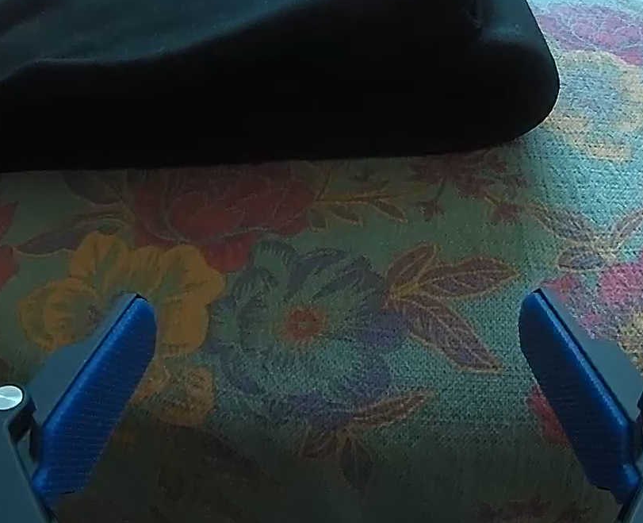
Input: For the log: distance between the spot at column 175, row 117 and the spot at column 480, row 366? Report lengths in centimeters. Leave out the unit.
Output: 13.7
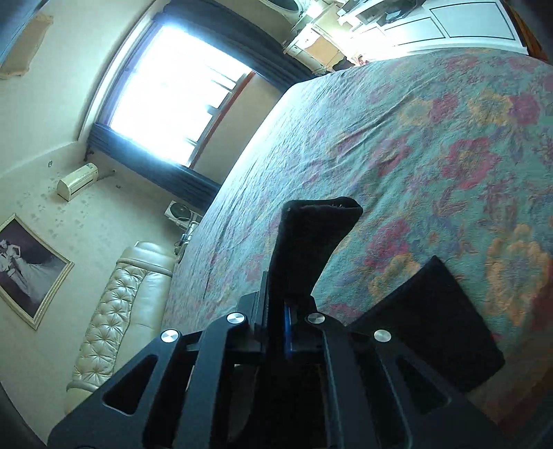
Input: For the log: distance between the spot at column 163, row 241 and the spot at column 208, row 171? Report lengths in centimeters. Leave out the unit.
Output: 130.7
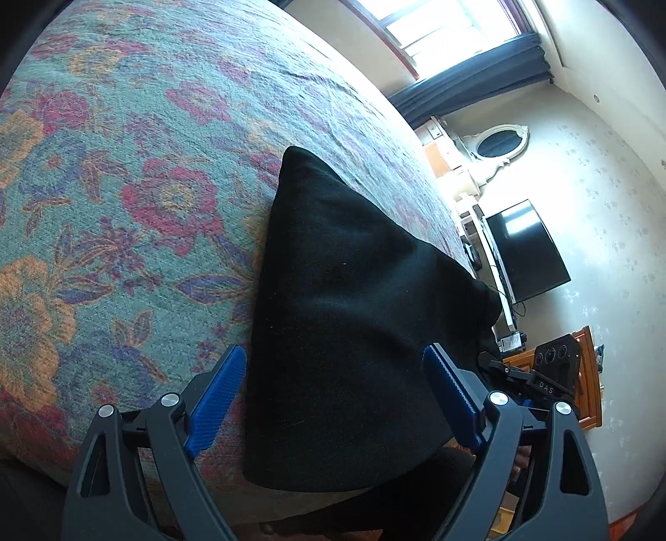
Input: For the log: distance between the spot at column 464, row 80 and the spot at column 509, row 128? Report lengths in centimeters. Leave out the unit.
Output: 80.4
